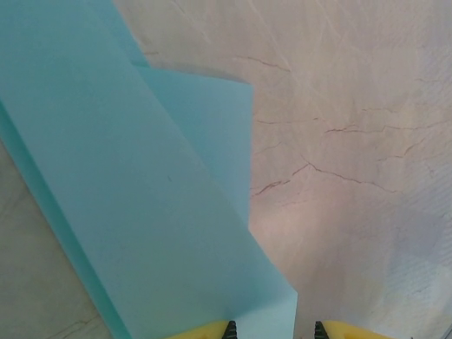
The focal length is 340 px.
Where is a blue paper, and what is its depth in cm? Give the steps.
Pixel: (135, 208)
Opposite edges: (70, 258), (203, 165)
Apparent span = √((203 − 70)² + (258 − 165)²) = 162 px
True span ≈ 4.0 cm
Depth = focal length × true span ÷ apparent span = 340 × 4.0 ÷ 162 = 8.4 cm
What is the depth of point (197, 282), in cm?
9.8
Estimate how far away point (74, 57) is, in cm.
6.9
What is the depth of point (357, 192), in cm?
17.0
